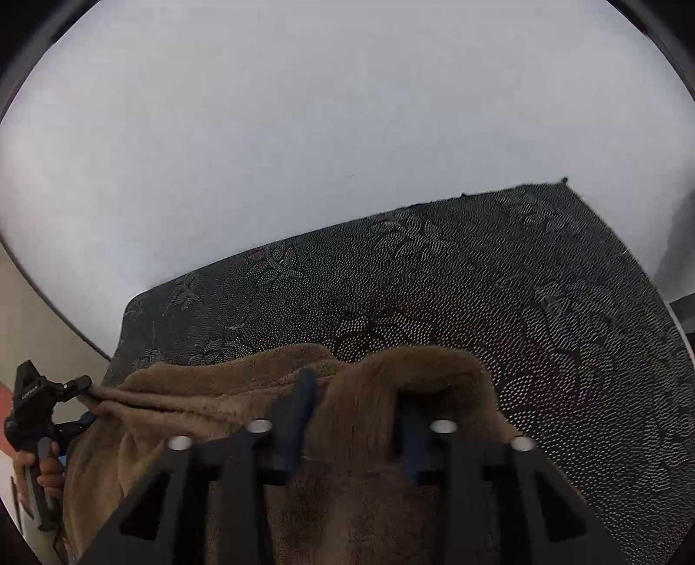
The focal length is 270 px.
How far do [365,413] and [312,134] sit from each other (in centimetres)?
30.5

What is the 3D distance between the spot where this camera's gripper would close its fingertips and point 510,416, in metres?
0.105

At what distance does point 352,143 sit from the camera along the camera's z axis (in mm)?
281

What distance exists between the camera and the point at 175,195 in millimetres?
316

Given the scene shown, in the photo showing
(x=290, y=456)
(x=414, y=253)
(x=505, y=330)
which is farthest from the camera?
(x=414, y=253)

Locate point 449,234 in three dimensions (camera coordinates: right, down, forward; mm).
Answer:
(105, -68, 264)

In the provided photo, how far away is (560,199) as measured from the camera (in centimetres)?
23.9

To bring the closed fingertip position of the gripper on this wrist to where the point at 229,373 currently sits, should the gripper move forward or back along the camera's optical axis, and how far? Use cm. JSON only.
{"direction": "forward", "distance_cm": 6.6}

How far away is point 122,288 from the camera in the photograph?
0.471 meters

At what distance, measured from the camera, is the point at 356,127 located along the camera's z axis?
0.266 meters

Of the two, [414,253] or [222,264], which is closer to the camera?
[414,253]

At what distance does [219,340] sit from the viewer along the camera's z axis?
0.886ft

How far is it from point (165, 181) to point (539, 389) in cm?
48.9

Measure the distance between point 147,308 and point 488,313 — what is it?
53.0 cm

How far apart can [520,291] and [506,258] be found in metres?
0.043

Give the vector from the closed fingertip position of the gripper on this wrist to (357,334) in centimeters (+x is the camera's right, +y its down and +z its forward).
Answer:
(0.5, -0.6, 8.9)

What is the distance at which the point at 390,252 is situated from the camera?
10.75 inches

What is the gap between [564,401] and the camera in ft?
0.389

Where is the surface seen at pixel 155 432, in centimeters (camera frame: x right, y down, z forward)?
(-17.1, 11.8, 16.4)

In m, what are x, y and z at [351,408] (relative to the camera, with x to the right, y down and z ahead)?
(0.000, 0.036, 0.081)

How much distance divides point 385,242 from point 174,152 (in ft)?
1.034

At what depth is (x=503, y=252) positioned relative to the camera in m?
0.221

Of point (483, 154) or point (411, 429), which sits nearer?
point (411, 429)

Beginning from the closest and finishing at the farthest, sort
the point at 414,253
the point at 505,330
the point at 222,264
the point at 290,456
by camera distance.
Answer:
the point at 290,456
the point at 505,330
the point at 414,253
the point at 222,264

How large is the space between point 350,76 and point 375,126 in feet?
0.229

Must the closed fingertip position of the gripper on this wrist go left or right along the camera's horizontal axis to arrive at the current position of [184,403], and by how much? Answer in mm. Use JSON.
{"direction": "left", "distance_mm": 142}

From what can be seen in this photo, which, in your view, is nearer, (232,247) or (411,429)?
(411,429)
